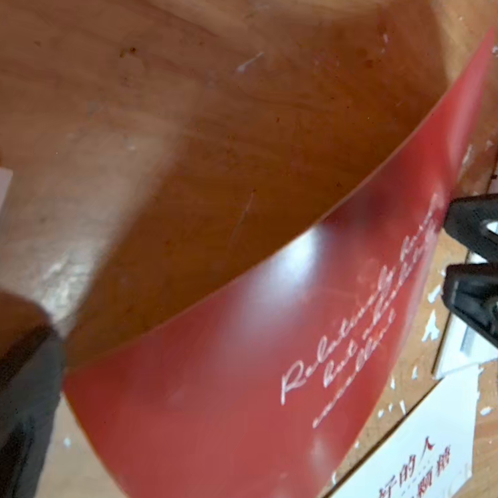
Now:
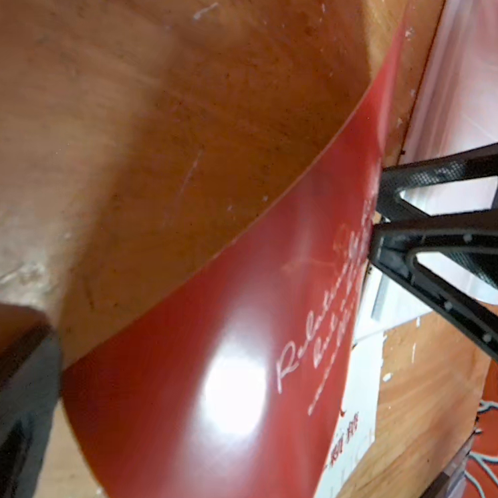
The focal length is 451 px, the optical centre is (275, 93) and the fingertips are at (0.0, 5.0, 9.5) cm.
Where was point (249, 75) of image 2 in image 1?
[301, 117]
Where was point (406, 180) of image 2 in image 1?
[493, 213]
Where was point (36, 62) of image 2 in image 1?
[86, 131]
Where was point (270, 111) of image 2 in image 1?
[327, 149]
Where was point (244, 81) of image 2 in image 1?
[296, 123]
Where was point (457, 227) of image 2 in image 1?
out of view
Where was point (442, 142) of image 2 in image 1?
out of view
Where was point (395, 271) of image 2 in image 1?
[472, 317]
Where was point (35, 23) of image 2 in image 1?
[83, 97]
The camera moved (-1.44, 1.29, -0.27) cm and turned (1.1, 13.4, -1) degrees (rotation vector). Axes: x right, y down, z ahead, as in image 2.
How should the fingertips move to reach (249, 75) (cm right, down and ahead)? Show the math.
In image 1: (301, 117)
Lens distortion: small
Corrected for the turn = (301, 117) rotated by (-1.1, -13.4, 1) degrees = (194, 126)
Shift in x = 194 − 249 = -55 px
Pixels from centre = 194 − 275 = -81 px
Depth = (focal length × move right − pixels from centre × move ahead) / shift = (451 × (-1.44) − (-81) × (-0.27)) / (-55) = (-649.44 − 21.87) / (-55) = -671.31 / (-55) = 12.2 cm
Right of the camera = (x − centre x) × depth / focal length = (249 − 275) × 12.2 / 451 = -0.7 cm
Down from the camera = (y − centre y) × depth / focal length = (75 − 93) × 12.2 / 451 = -0.5 cm
Offset = (right, down, depth) − fingertips = (-0.7, -0.5, 12.2) − (0.0, 5.0, 9.5) = (-0.7, -5.5, 2.7) cm
Between the fingers? no
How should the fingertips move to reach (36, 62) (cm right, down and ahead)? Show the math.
In image 1: (86, 131)
Lens distortion: small
Corrected for the turn = (86, 131) rotated by (-1.1, -13.4, 1) degrees = (-56, 141)
Shift in x = -56 − 36 = -92 px
Pixels from centre = -56 − 275 = -331 px
Depth = (focal length × move right − pixels from centre × move ahead) / shift = (451 × (-1.44) − (-331) × (-0.27)) / (-92) = (-649.44 − 89.37) / (-92) = -738.81 / (-92) = 8.0 cm
Right of the camera = (x − centre x) × depth / focal length = (36 − 275) × 8.0 / 451 = -4.2 cm
Down from the camera = (y − centre y) × depth / focal length = (62 − 93) × 8.0 / 451 = -0.5 cm
Offset = (right, down, depth) − fingertips = (-4.2, -0.5, 8.0) − (0.0, 5.0, 9.5) = (-4.2, -5.5, -1.5) cm
Between the fingers? no
